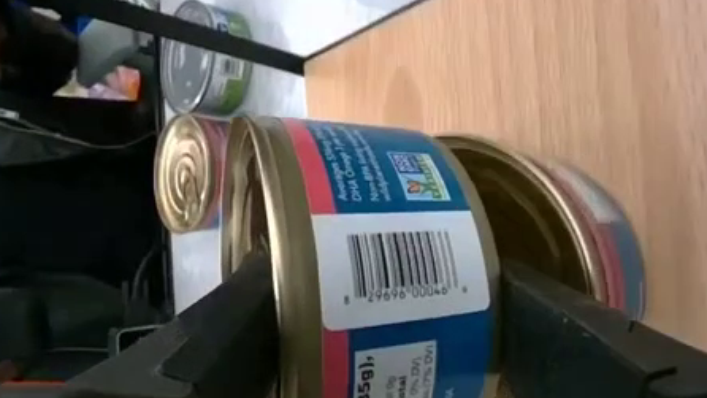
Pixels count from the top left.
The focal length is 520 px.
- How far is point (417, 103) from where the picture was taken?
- In camera coordinates, point (417, 103) has a depth of 0.190 meters.
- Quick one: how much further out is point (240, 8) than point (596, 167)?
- Point (240, 8) is more remote from the camera than point (596, 167) by 0.204 meters.
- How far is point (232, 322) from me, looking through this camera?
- The distance between the camera and point (232, 322) comes out to 0.074 meters.
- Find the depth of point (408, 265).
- The z-distance from the camera to point (408, 265) is 0.093 meters.
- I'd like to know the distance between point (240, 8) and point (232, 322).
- A straight line from point (240, 8) to point (232, 322) would be 0.319 meters long.
